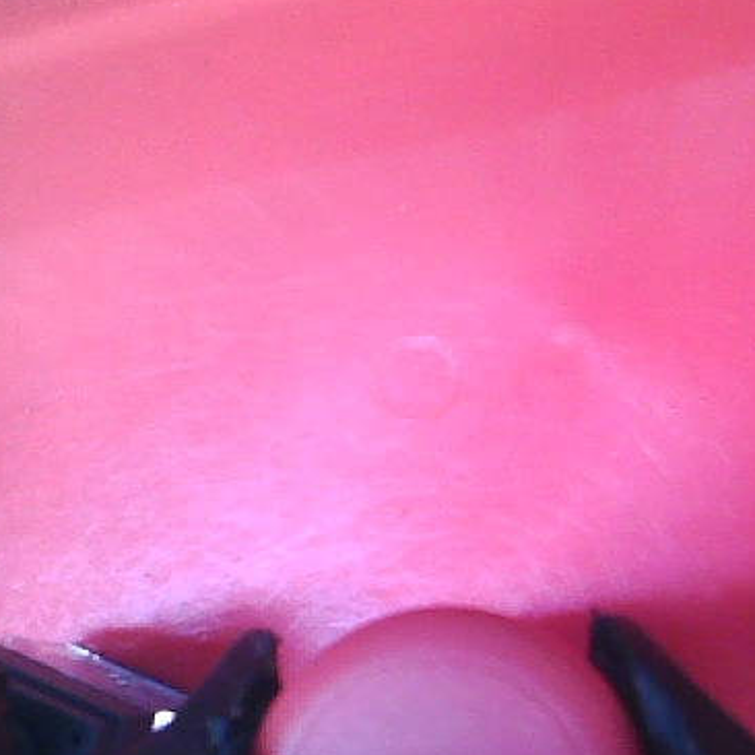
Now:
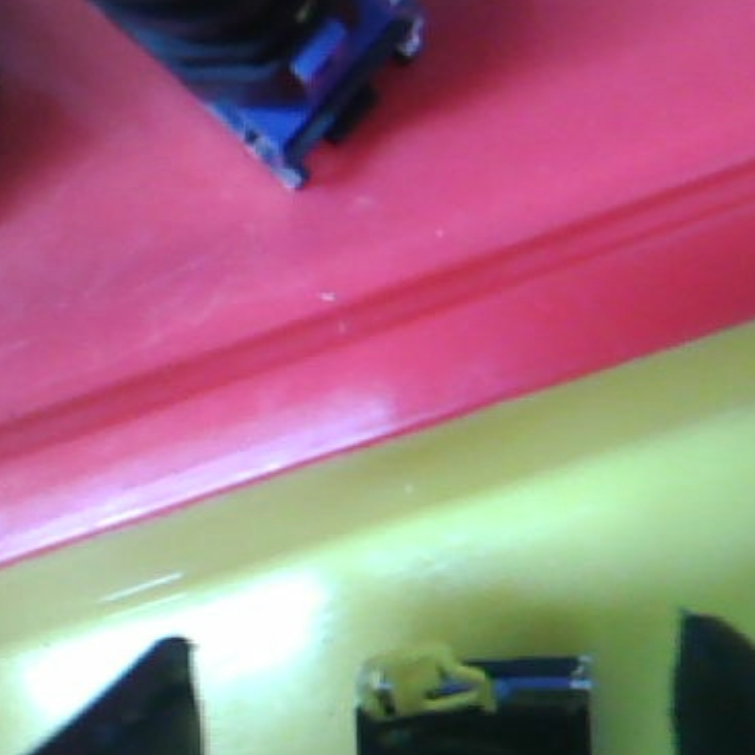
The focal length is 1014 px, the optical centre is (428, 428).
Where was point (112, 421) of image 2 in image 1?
out of view
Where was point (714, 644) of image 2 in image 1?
on the gripper
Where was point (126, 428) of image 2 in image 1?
out of view
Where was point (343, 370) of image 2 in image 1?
out of view
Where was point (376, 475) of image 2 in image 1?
out of view
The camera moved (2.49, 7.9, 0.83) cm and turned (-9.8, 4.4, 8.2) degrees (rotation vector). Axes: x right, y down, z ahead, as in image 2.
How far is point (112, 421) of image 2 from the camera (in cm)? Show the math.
Match in image 1: out of view, so can't triangulate
Estimated depth ≈ 13.3 cm
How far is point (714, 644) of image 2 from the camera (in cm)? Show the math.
Match in image 1: it moves with the camera, so can't triangulate
Estimated depth ≈ 10.5 cm
